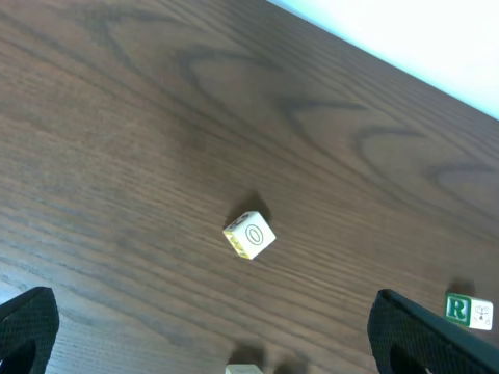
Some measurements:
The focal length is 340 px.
How far do I shift left or right to line up with the block at (470,311)? Answer in millimetres. No need to be exact. -> 272 mm right
Find how much the block at (470,311) is above or below the end effector axis, per the wrist camera. Answer in millimetres. No need to be exact. -> 198 mm down
distance from camera to the block at (470,311)? Answer in millimetres. No need to be exact. -> 349 mm
